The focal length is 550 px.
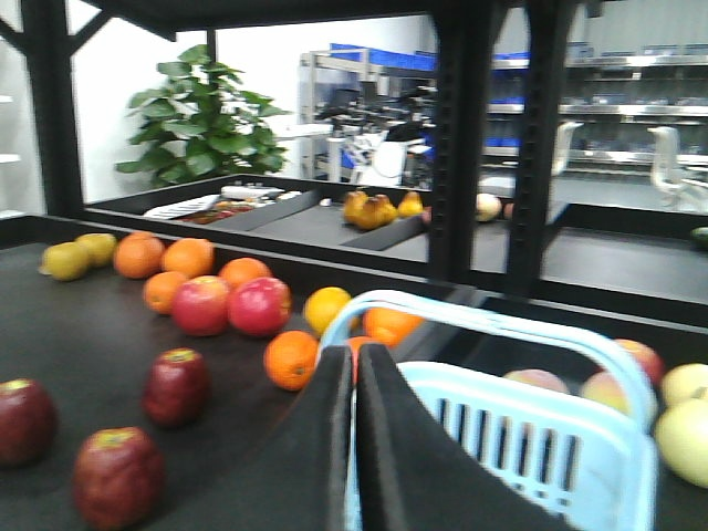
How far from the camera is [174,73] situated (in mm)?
2855

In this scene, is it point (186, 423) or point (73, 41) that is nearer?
point (186, 423)

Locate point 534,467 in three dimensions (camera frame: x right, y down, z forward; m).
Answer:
(0.140, 0.167, 0.421)

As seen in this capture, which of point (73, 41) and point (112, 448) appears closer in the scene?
point (112, 448)

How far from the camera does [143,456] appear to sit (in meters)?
0.472

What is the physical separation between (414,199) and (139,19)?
3.002 feet

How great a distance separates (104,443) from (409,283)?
563 millimetres

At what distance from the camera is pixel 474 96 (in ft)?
2.847

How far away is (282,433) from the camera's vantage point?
82mm

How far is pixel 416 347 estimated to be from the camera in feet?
2.230

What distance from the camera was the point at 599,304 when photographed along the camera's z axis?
2.866 feet

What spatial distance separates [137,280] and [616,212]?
1201 mm

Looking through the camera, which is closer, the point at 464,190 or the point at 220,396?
the point at 220,396

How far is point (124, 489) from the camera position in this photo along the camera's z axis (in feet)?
1.490

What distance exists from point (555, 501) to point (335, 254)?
0.733 m

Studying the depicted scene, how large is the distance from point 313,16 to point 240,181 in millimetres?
909

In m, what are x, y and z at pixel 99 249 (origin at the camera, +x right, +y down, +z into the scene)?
(-0.532, 0.001, 1.165)

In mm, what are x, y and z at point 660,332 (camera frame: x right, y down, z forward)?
(418, 113, 747)

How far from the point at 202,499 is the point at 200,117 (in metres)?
2.981

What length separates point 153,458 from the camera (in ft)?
1.575

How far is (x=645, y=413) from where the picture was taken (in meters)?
0.282

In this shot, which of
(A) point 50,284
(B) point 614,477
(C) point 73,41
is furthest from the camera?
(C) point 73,41

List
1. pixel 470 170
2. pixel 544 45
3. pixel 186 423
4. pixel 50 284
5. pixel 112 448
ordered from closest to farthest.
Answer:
pixel 112 448 → pixel 186 423 → pixel 544 45 → pixel 470 170 → pixel 50 284
